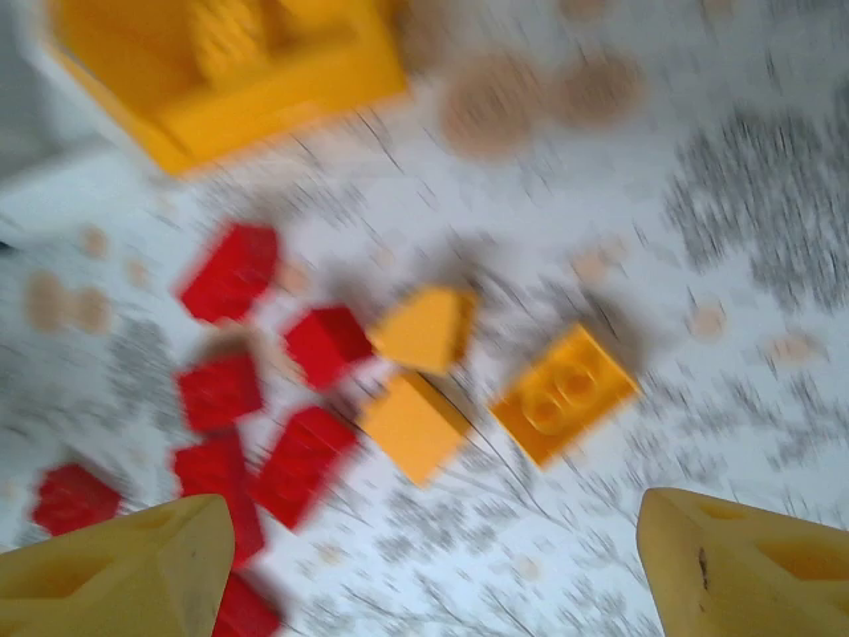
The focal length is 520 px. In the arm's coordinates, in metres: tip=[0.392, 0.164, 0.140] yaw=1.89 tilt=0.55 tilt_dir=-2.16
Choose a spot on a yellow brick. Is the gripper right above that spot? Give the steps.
Yellow brick: pixel (426, 332)
Going straight down, the gripper lands at: (531, 408)
Error right in the image ~ -0.038 m
Error up in the image ~ 0.028 m
Image right, in the arm's axes = (cos(yaw), sin(yaw)) = (cos(1.89), sin(1.89)) = (-0.314, 0.949)
Image up, in the arm's axes = (-sin(yaw), cos(yaw)) = (-0.949, -0.314)
Move = error right * image right + error up * image up = -0.038 * (-0.314, 0.949) + 0.028 * (-0.949, -0.314) = (-0.015, -0.045) m
Goal = tip + move = (0.392, 0.164) + (-0.015, -0.045) = (0.377, 0.119) m
Length of the move = sqrt((-0.015)**2 + (-0.045)**2) = 0.047 m
Lined up (within 0.02 m)? 0.047 >= 0.02, so no
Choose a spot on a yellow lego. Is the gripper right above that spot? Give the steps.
Yellow lego: pixel (576, 385)
Going straight down, the gripper lands at: (531, 408)
Error right in the image ~ 0.016 m
Error up in the image ~ 0.010 m
Image right, in the arm's axes = (cos(yaw), sin(yaw)) = (cos(1.89), sin(1.89)) = (-0.314, 0.949)
Image up, in the arm's axes = (-sin(yaw), cos(yaw)) = (-0.949, -0.314)
Move = error right * image right + error up * image up = 0.016 * (-0.314, 0.949) + 0.010 * (-0.949, -0.314) = (-0.015, 0.012) m
Goal = tip + move = (0.392, 0.164) + (-0.015, 0.012) = (0.377, 0.176) m
Length of the move = sqrt((-0.015)**2 + 0.012**2) = 0.019 m
Lined up (within 0.02 m)? 0.019 < 0.02, so yes
